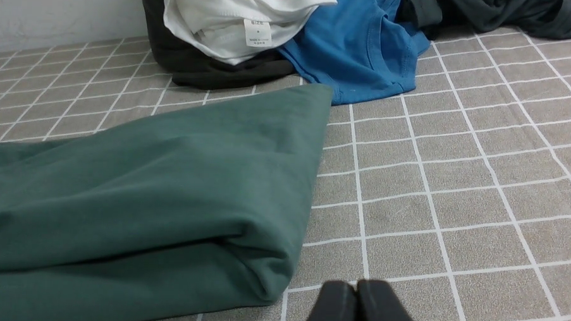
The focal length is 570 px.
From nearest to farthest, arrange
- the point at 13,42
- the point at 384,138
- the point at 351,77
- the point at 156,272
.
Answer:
the point at 156,272
the point at 384,138
the point at 351,77
the point at 13,42

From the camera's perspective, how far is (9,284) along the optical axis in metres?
0.34

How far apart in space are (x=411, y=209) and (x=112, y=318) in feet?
0.65

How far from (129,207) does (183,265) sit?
4.7 centimetres

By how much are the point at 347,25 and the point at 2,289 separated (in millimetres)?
399

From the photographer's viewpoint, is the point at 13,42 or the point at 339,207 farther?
the point at 13,42

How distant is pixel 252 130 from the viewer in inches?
17.01

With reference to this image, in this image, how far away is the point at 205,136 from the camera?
1.368 feet

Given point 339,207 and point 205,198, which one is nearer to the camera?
point 205,198

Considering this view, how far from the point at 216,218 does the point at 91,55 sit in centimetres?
51.4

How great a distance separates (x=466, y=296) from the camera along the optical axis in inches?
12.37

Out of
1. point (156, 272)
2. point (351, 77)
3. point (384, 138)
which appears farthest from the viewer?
point (351, 77)

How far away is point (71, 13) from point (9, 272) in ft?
1.77

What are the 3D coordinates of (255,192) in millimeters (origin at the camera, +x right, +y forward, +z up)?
(-18, 344, -19)

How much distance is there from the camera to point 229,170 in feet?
1.17

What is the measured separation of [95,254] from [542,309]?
25.1 cm

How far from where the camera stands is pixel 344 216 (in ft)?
1.28

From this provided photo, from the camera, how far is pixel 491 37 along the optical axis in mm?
612

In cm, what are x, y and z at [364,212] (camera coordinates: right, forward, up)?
(5.4, 38.9, -3.6)

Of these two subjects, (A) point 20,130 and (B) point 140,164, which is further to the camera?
(A) point 20,130

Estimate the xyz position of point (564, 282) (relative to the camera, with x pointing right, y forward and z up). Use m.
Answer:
(0.156, 0.310, -0.069)

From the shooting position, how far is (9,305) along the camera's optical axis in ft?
1.09

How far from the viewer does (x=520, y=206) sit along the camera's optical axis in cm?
36.9
